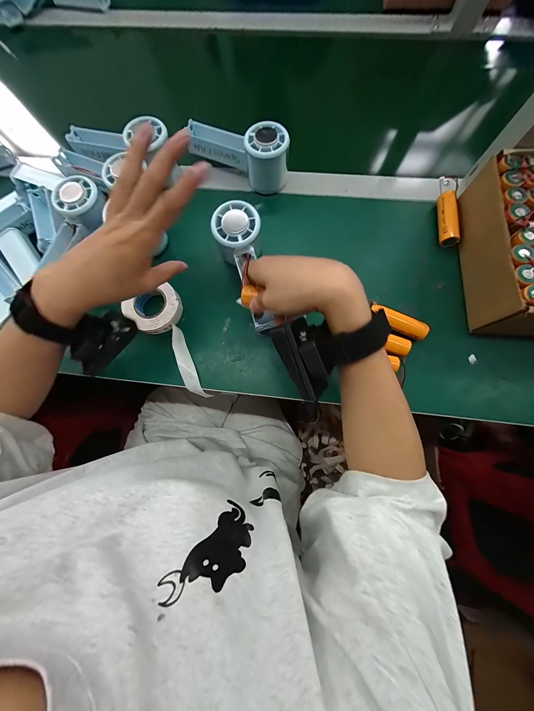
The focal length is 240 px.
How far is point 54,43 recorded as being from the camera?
0.485m

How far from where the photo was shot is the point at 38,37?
472 millimetres

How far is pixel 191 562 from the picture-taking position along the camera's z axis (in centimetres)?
15.5

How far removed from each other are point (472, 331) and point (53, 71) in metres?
1.012

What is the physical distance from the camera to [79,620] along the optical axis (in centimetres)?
12.9

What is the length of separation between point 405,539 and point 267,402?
0.361m

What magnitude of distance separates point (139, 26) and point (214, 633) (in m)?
0.869

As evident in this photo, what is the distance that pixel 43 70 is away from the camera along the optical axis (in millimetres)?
546

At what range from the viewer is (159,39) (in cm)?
48.5

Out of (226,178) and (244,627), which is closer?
(244,627)

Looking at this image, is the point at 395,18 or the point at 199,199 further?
the point at 395,18

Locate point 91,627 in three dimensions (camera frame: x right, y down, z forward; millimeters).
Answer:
(-94, 146, 126)

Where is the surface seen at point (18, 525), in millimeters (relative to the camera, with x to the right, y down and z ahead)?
(-168, 115, 160)

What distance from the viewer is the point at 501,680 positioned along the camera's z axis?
71.4cm

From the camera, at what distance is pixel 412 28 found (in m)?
0.412

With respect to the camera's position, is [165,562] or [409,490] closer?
[165,562]

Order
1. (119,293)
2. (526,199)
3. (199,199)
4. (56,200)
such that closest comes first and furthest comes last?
1. (119,293)
2. (526,199)
3. (56,200)
4. (199,199)

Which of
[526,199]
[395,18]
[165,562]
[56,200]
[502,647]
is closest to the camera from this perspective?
[165,562]

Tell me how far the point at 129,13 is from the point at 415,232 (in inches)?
26.75

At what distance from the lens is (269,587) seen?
15.6 cm

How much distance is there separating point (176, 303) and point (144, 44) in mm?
633

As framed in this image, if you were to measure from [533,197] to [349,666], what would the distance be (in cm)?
43.0

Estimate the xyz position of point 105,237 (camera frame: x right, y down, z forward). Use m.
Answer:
(-0.134, -0.098, 0.196)
